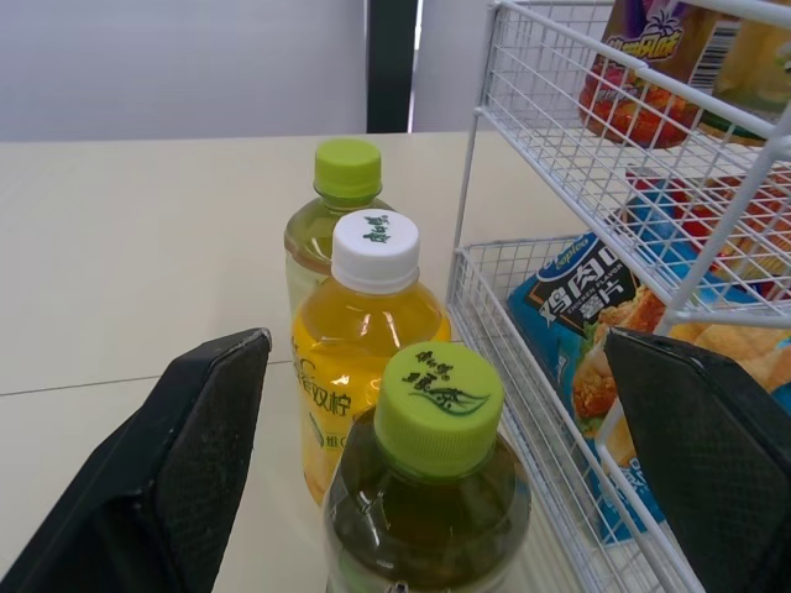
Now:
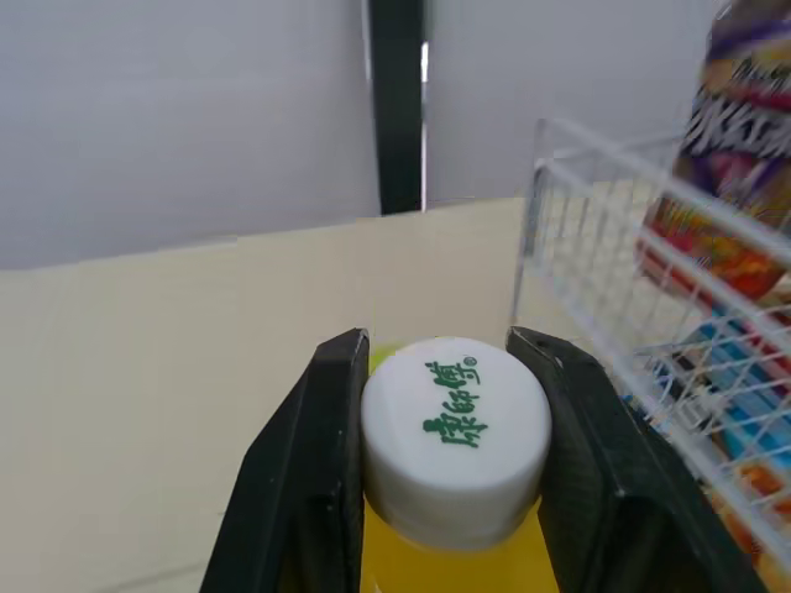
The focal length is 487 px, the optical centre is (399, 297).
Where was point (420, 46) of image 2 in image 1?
out of view
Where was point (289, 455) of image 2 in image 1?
on the gripper
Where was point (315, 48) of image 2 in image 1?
out of view
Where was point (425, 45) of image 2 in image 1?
out of view
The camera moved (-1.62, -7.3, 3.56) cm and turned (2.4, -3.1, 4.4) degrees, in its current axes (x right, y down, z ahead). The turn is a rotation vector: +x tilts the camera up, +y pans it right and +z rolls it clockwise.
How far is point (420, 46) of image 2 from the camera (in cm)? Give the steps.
In image 1: out of view, so can't triangulate
Depth by eye ≈ 62.1 cm
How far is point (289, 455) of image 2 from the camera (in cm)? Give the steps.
In image 1: it moves with the camera, so can't triangulate
Depth by eye ≈ 6.2 cm
